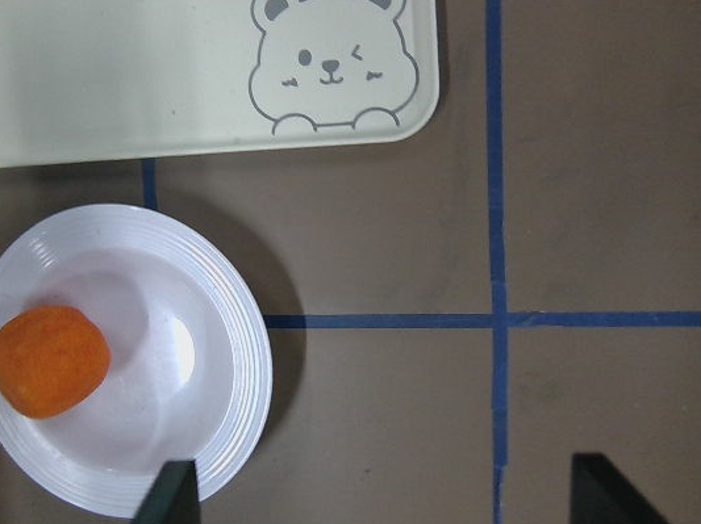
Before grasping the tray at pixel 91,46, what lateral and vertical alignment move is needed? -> left 18.7 centimetres and up 17.7 centimetres
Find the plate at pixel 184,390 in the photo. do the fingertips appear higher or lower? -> lower
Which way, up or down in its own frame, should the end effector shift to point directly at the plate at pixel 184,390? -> down
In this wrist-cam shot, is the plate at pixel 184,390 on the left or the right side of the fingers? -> left
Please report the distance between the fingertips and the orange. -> about 30.4 centimetres
